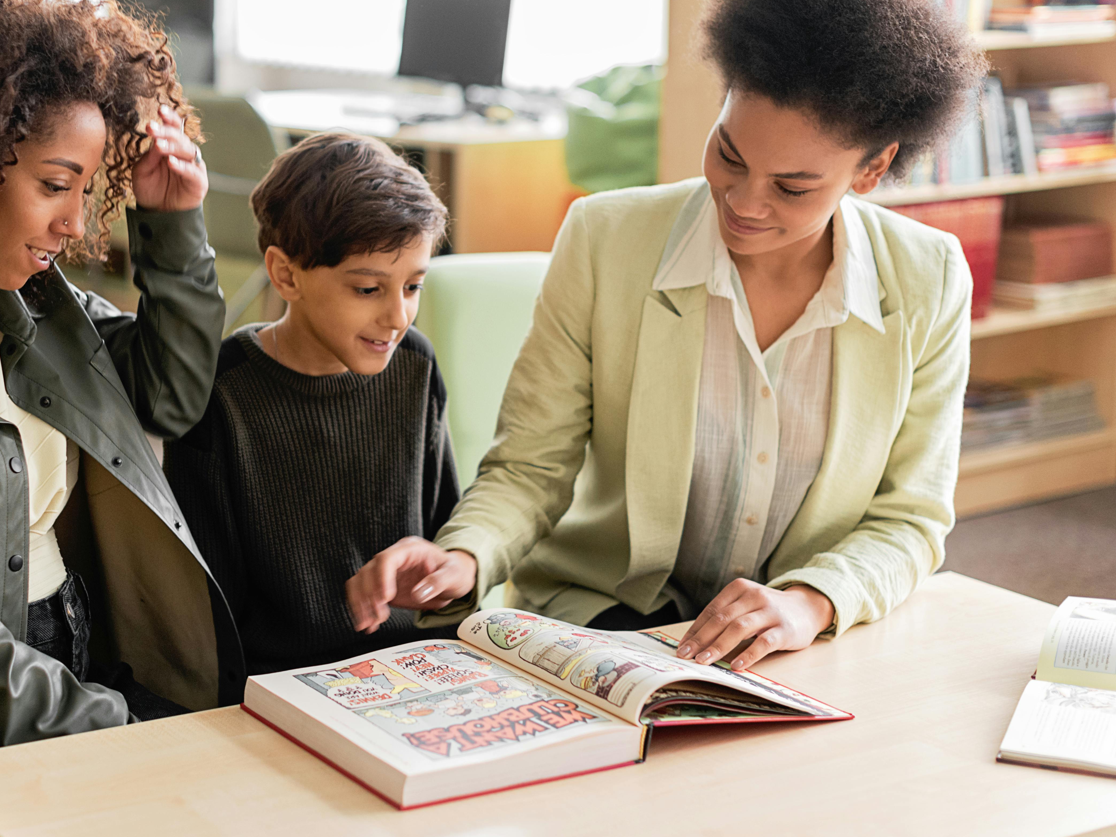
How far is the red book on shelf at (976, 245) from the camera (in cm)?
362.5
